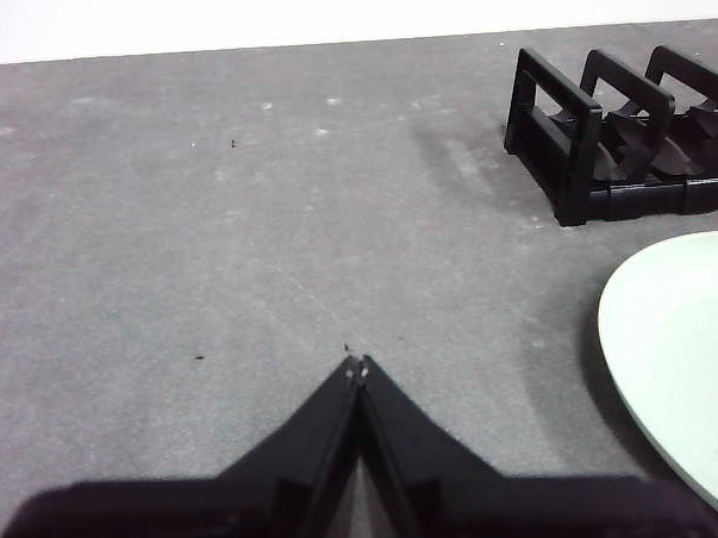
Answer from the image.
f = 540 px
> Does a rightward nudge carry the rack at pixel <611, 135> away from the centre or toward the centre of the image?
Away from the centre.
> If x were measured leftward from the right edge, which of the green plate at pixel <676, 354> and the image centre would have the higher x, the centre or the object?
The centre.
